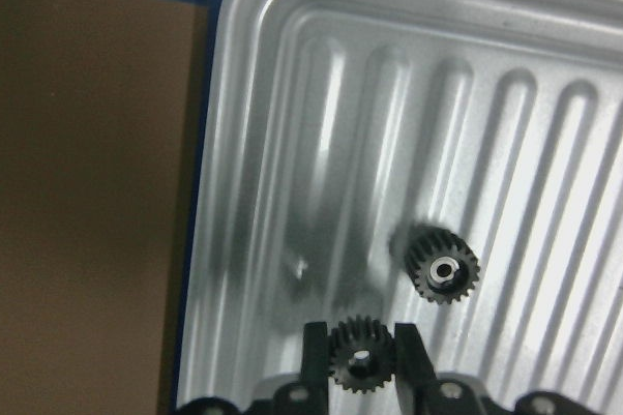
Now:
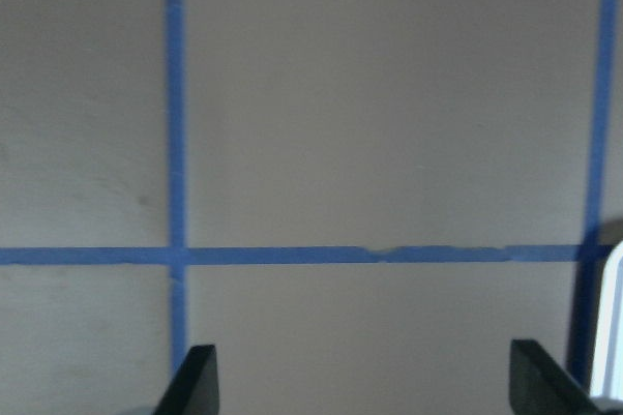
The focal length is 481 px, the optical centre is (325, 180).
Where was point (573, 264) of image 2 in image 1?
[192, 12]
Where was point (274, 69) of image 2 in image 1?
out of view
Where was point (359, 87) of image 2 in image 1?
out of view
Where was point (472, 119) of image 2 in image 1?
out of view
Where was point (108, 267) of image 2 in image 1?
out of view
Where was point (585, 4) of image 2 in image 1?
out of view
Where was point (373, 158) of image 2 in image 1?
out of view
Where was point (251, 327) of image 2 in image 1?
out of view
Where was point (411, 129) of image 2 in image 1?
out of view
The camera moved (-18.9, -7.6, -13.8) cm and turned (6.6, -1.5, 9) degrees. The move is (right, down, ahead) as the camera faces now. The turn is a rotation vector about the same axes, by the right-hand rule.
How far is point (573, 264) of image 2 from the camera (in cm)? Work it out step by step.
Match in image 1: (192, 12)
Lens distortion: small
Without the rotation = (192, 12) rotated by (-6.6, 1.5, -9) degrees = (190, 94)
Parallax in x = 190 - 573 = -383 px
Pixels from centre = 190 - 325 = -135 px
Depth = (focal length * move right - pixels from centre * move ahead) / parallax = (481 * (-18.9) - (-135) * (-13.8)) / (-383) = (-9090.9 - 1863) / (-383) = -10953.9 / (-383) = 28.6 cm
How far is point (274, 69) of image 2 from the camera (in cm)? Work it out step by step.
Match in image 1: out of view, so can't triangulate
Depth by eye ≈ 26.3 cm
